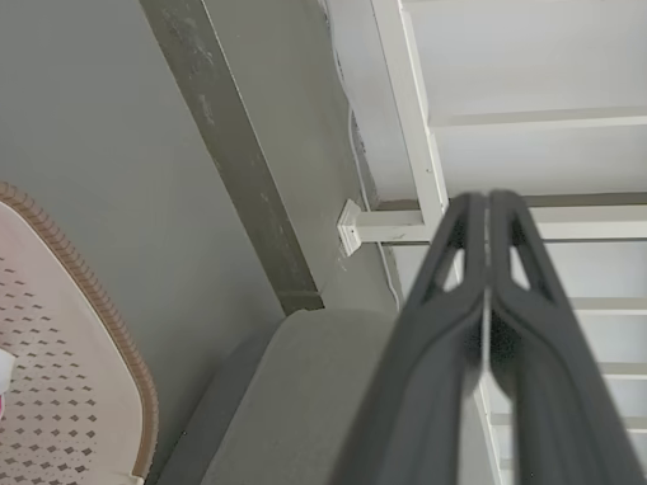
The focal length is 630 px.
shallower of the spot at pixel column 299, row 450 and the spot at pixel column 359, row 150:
the spot at pixel column 299, row 450
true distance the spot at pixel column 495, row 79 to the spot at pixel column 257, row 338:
61cm
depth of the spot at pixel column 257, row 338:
82cm
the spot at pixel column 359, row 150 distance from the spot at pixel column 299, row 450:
64cm
